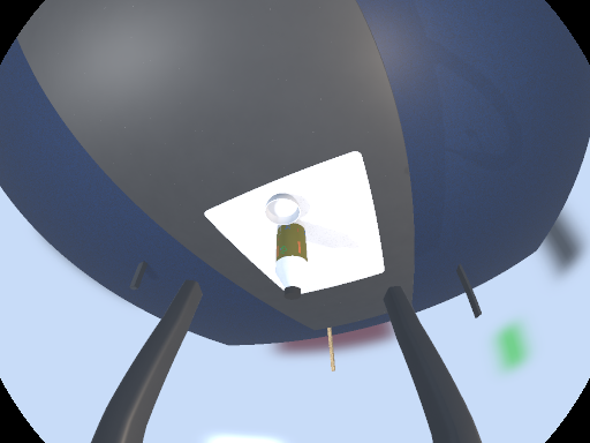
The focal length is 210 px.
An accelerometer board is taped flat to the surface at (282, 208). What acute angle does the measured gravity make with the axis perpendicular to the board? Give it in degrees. 0
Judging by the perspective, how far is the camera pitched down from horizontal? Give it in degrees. 45
